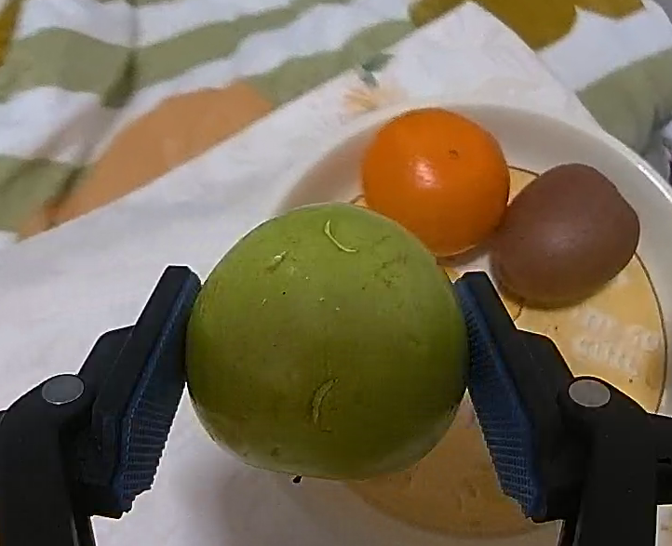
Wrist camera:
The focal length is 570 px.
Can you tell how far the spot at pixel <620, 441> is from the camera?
It's 2.8 in away.
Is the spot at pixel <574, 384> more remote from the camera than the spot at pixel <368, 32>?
no
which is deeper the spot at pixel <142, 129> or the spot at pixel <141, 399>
That's the spot at pixel <142, 129>.
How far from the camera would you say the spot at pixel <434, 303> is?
The camera is 3.8 in from the spot at pixel <434, 303>.
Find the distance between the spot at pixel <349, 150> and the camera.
The depth is 9.0 in.
